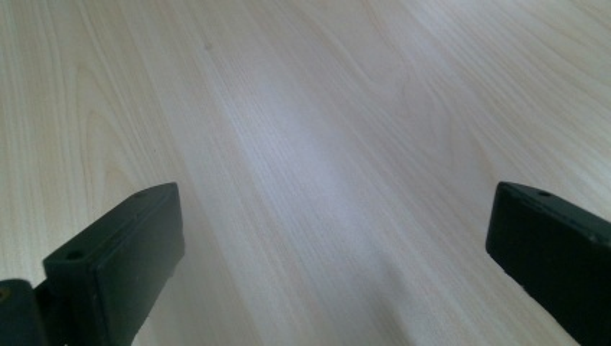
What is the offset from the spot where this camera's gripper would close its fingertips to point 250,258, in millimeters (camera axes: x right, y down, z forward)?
(-35, 35, 37)

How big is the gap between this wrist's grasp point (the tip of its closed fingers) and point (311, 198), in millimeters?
51

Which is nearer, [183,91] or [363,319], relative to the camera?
[363,319]

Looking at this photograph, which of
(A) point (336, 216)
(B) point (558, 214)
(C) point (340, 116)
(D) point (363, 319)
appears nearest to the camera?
(B) point (558, 214)

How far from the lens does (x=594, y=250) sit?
63 mm

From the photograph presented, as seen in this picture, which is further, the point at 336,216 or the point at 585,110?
the point at 585,110

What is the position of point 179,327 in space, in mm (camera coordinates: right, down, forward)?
(-55, 68, 137)

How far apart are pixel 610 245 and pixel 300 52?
7.22 inches

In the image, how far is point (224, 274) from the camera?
0.480 feet

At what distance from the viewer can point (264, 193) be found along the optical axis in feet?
0.536

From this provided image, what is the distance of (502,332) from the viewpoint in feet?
0.449

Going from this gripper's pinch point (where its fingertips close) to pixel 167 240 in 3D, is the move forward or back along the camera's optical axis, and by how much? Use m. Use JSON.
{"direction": "back", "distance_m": 0.032}

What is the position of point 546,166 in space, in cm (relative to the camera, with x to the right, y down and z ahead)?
(13.4, -0.3, 17.2)

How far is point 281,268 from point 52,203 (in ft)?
0.406

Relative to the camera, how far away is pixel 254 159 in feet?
0.565

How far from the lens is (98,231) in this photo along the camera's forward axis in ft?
0.212

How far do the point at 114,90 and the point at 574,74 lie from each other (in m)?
0.291

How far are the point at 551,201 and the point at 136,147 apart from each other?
185mm

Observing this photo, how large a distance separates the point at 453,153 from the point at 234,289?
0.136 meters

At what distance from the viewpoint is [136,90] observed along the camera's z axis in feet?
0.629

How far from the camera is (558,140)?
7.05 inches

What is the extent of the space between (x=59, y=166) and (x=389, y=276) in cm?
18.3

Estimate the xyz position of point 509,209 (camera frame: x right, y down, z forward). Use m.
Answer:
(0.055, 0.010, 0.084)

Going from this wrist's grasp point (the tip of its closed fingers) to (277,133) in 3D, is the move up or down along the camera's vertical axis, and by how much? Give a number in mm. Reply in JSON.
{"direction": "up", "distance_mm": 29}

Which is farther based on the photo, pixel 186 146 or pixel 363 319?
pixel 186 146

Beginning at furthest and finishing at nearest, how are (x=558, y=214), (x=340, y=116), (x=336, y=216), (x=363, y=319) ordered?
(x=340, y=116)
(x=336, y=216)
(x=363, y=319)
(x=558, y=214)

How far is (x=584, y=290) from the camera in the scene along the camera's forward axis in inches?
2.57
